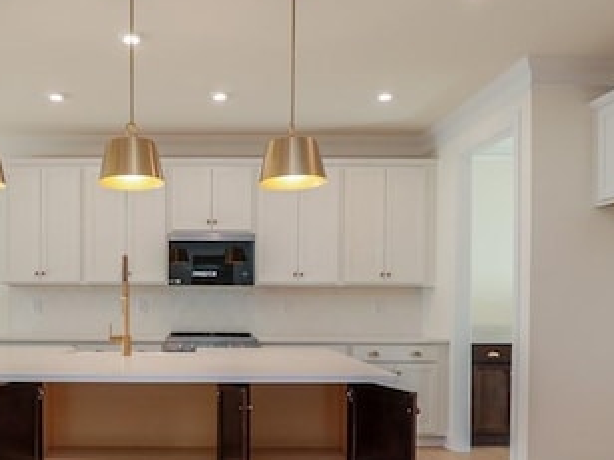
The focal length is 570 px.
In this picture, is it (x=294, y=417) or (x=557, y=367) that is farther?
(x=557, y=367)

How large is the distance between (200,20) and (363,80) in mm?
1364

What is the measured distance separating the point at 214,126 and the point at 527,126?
2.28 meters

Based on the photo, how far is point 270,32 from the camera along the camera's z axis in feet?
10.6

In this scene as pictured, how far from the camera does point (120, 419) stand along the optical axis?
2594 millimetres

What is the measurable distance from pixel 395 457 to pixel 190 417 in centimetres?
98

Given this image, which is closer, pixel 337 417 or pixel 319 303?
pixel 337 417

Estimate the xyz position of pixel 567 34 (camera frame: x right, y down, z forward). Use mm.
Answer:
(1336, -1014, 3592)

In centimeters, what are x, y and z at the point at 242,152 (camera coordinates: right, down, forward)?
(-61, -68, 521)

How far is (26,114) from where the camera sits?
169 inches

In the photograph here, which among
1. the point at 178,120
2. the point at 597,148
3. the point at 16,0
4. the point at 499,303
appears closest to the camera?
the point at 16,0

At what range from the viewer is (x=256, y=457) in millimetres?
2542

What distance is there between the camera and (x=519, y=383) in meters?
3.79

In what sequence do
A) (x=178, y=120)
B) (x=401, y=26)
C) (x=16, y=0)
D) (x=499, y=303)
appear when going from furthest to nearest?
(x=499, y=303) → (x=178, y=120) → (x=401, y=26) → (x=16, y=0)

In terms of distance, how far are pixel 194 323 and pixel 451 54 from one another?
2867mm

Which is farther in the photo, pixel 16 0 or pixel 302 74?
pixel 302 74

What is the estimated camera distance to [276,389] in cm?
275

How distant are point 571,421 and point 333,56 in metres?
2.62

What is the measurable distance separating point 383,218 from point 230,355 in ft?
8.48

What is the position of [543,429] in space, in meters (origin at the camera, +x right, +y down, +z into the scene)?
(1.40, 1.23, 3.70)

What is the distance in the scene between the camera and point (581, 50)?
3828mm

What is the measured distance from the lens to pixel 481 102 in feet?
14.7

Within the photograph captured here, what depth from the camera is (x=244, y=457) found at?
2191 millimetres
